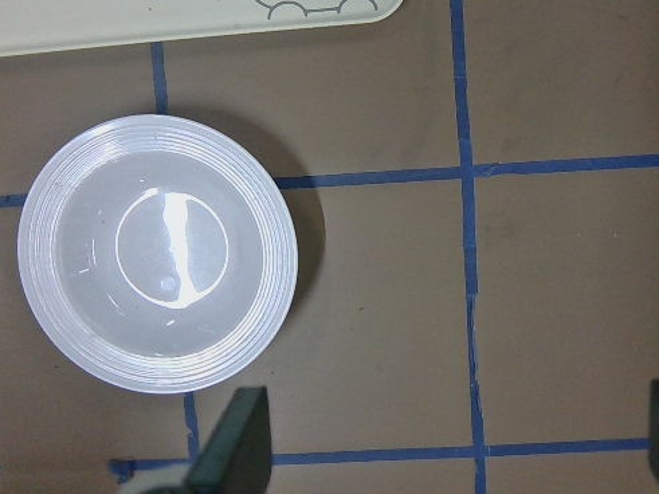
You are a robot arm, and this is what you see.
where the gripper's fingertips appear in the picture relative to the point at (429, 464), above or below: Above
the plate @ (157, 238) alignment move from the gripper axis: Left 22.1 centimetres, down 3.7 centimetres
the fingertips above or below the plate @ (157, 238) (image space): Below
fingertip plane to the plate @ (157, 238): 35.4 centimetres
